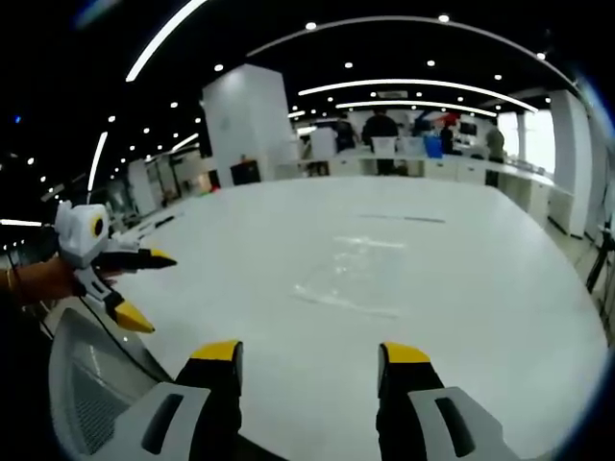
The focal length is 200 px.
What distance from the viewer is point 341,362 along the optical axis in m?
0.21

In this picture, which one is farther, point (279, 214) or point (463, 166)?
point (463, 166)

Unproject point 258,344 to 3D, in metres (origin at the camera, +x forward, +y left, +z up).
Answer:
(0.245, 0.067, -0.134)

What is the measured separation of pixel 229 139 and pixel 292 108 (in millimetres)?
3138

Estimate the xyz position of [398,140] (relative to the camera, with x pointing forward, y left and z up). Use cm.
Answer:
(205.2, -107.9, 124.8)

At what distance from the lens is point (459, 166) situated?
1683mm

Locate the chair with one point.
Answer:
[91,384]

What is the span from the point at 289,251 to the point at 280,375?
29.3cm

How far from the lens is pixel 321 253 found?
0.43 m

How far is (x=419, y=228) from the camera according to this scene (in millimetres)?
466

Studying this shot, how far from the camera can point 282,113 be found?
99.62 inches

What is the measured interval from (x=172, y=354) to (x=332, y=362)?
236 mm

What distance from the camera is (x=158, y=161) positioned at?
3.98m

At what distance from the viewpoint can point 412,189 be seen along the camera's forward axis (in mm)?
782

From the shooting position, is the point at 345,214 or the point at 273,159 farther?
the point at 273,159

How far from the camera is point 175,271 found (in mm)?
450

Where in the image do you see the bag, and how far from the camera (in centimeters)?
(351, 274), 35.3 centimeters

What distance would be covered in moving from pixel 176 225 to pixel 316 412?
3.232ft

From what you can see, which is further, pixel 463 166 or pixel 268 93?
pixel 268 93
